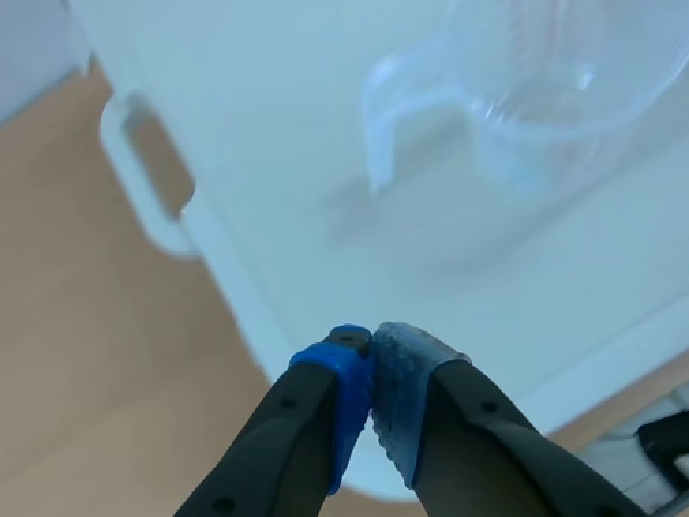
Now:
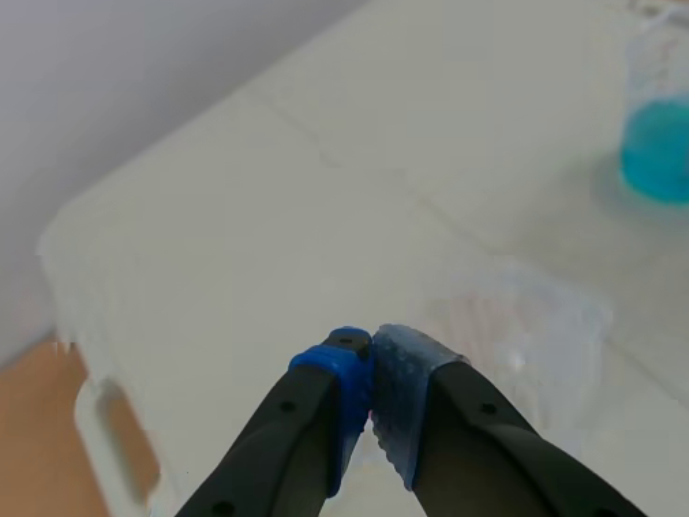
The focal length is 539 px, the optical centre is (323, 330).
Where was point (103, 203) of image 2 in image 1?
out of view
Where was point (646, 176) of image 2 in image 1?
out of view
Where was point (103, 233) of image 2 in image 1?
out of view
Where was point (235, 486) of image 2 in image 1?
on the gripper
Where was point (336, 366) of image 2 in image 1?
on the gripper
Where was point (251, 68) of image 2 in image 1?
out of view
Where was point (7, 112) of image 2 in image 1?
out of view
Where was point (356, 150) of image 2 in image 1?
out of view
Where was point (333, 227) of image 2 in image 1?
out of view
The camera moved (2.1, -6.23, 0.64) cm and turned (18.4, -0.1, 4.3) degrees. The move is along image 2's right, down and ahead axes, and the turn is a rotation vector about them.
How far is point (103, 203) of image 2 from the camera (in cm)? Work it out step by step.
Same point in image 1: out of view, so can't triangulate
Estimated depth ≈ 50.1 cm
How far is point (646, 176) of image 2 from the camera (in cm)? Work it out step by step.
Same point in image 1: out of view, so can't triangulate
Estimated depth ≈ 33.7 cm
